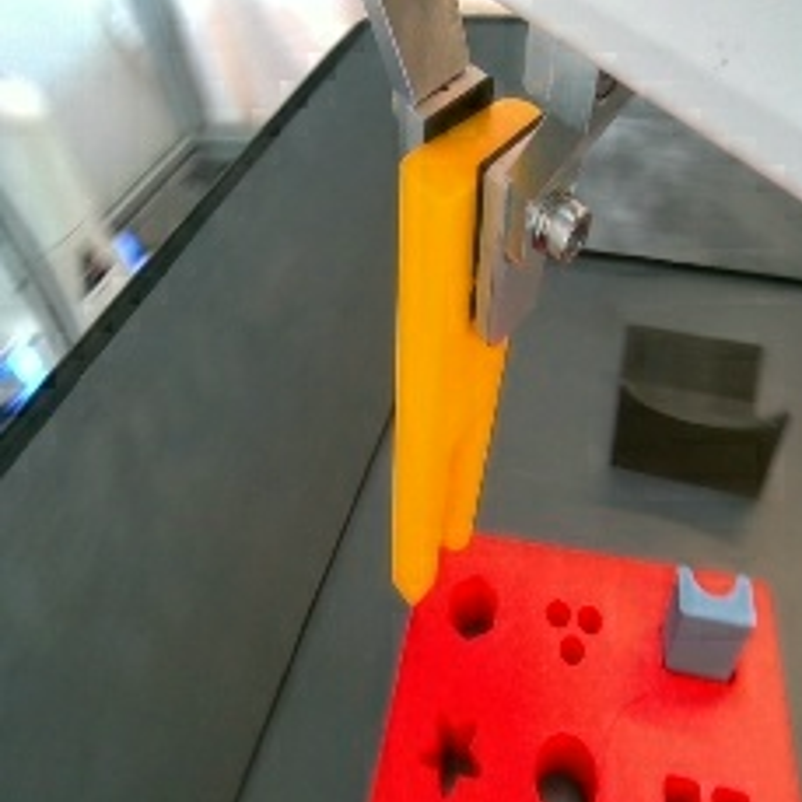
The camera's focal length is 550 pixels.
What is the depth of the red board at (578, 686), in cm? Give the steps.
Real size ≈ 23.1 cm
Edges: (397, 686), (782, 686)
Apparent size = 782 - 397 = 385 px
Depth = focal length · real size / apparent size = 550 · 23.1 / 385 = 33.0 cm
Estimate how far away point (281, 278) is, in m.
0.492
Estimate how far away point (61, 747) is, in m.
0.312
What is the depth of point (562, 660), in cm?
34.4
